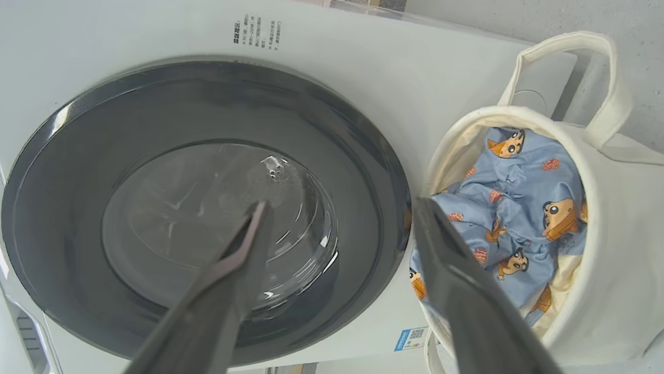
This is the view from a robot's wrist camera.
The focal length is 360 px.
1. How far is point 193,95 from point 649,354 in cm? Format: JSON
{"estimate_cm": 59.9}
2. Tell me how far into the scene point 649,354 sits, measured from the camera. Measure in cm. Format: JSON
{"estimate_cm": 42.3}
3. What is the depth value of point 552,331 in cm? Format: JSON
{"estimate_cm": 31.0}
